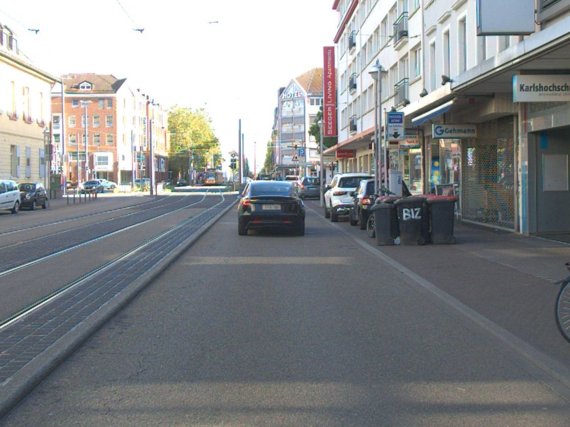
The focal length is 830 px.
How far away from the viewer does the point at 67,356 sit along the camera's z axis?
692 cm

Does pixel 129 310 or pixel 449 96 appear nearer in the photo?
pixel 129 310

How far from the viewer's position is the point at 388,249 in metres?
17.6

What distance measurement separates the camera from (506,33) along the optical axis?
19276 millimetres

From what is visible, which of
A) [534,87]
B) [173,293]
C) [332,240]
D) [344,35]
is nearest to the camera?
[173,293]

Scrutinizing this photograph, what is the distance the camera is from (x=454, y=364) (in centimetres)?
694

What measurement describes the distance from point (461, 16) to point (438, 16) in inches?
147

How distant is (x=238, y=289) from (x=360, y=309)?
2.33m

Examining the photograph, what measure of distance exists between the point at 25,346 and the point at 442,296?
18.6 ft

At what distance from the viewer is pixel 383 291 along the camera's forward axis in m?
11.4

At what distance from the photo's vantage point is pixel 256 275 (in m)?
13.1

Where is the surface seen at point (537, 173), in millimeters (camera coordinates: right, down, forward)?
(6160, -923, 20218)

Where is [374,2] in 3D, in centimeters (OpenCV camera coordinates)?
(529, -1188, 4864)

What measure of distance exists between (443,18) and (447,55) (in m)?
1.27

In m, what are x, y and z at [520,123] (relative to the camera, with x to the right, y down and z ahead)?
(5.93, -2.15, 20.79)

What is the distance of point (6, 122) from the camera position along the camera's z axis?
174 ft

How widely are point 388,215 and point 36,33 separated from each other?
39.1 ft

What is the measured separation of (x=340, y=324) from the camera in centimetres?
877

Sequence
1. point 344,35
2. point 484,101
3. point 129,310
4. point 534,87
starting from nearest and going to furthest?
point 129,310 → point 534,87 → point 484,101 → point 344,35

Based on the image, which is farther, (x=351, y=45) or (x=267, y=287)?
(x=351, y=45)

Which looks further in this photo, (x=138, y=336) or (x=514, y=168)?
(x=514, y=168)

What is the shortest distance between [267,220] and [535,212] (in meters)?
6.79

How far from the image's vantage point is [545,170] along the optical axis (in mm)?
20204
